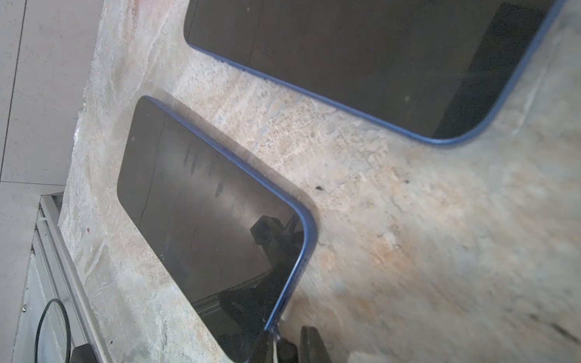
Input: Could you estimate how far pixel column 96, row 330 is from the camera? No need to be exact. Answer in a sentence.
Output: Pixel column 96, row 330 sits 22 cm from the camera.
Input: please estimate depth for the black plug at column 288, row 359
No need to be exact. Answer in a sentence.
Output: The black plug at column 288, row 359 appears at a camera distance of 9 cm.
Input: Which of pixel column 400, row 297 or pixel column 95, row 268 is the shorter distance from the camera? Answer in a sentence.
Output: Of the two, pixel column 400, row 297 and pixel column 95, row 268, the one nearest the camera is pixel column 400, row 297.
